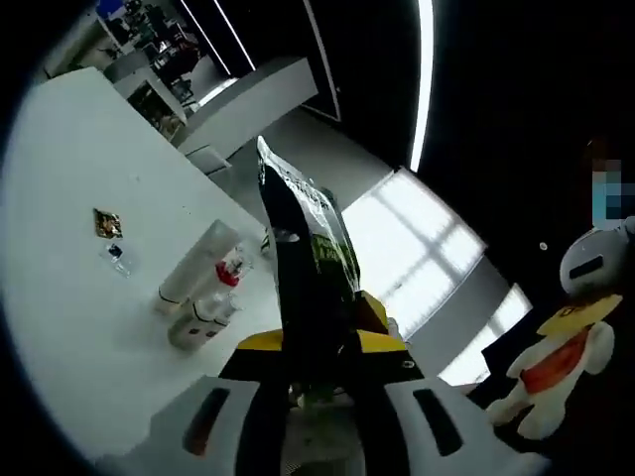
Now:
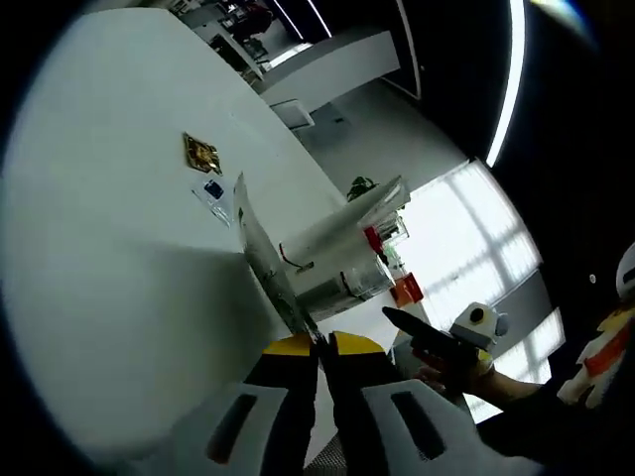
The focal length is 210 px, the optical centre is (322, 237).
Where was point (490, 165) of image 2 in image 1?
[415, 170]
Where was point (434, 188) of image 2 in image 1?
[362, 205]
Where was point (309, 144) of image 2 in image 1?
[236, 183]
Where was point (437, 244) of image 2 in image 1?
[374, 258]
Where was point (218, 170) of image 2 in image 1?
[119, 234]
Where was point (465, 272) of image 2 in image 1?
[408, 278]
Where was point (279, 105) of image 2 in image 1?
[194, 153]
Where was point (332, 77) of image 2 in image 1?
[253, 113]
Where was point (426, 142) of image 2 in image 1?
[349, 162]
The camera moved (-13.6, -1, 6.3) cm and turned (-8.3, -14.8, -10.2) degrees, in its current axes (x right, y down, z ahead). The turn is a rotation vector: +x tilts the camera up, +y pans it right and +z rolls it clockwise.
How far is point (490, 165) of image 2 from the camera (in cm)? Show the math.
Same point in image 1: (415, 170)
Lens distortion: too large to triangulate
Estimated depth ≈ 186.6 cm
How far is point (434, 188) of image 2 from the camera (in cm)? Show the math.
Same point in image 1: (362, 205)
Lens distortion: too large to triangulate
Estimated depth ≈ 245.1 cm
